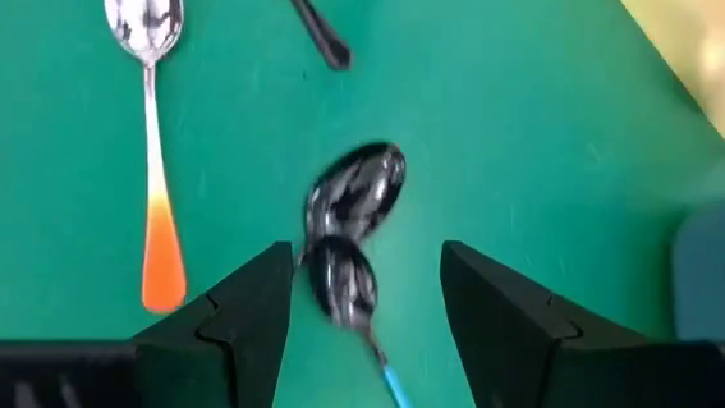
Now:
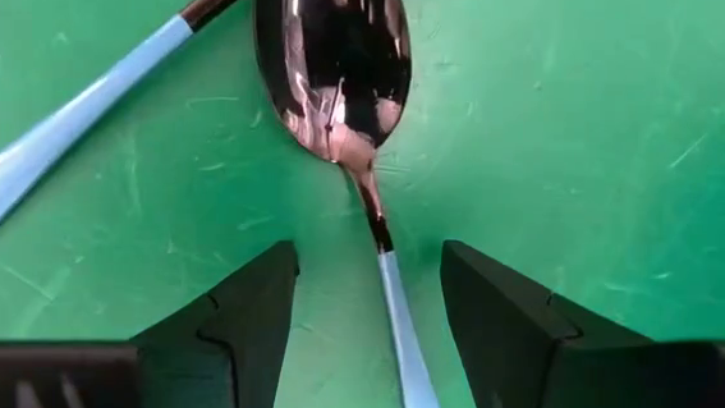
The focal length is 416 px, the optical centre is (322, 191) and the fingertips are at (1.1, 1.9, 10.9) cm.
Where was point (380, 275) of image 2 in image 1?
[386, 380]
